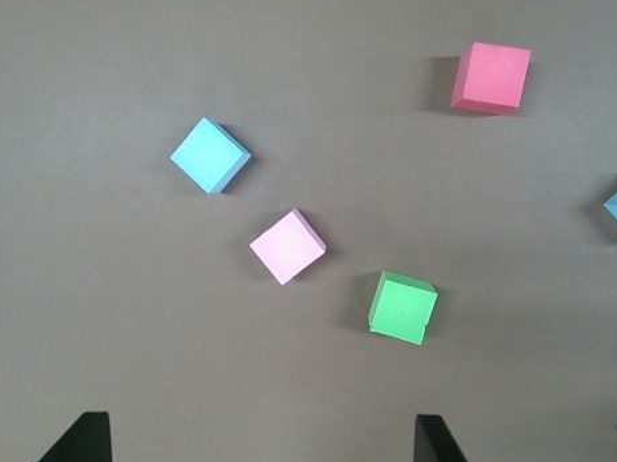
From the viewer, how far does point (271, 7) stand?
611 millimetres

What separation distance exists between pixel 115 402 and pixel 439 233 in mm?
473

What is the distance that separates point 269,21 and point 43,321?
0.477 meters

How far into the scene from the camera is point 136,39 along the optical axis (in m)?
0.622

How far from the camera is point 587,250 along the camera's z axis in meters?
0.620

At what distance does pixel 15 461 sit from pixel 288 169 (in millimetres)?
550

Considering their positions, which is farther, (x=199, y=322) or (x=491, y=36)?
(x=199, y=322)

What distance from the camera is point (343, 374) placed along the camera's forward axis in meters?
0.651

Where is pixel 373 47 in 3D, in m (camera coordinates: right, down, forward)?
(0.075, -0.214, 0.610)

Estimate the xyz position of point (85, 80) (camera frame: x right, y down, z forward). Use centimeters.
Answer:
(-27.3, -18.5, 63.0)

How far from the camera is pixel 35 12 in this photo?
2.051ft

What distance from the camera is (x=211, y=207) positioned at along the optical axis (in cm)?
63.8

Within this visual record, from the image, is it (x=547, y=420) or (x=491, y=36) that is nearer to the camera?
(x=491, y=36)

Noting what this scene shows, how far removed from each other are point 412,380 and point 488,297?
0.139 meters

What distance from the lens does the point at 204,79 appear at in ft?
2.044

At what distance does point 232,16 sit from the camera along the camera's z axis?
24.19 inches

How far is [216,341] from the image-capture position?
655mm

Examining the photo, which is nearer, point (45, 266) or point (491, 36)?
point (491, 36)

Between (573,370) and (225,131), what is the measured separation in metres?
0.518

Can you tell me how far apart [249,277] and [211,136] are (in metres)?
0.182

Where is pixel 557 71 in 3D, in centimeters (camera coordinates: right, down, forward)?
(28.5, -18.3, 60.2)
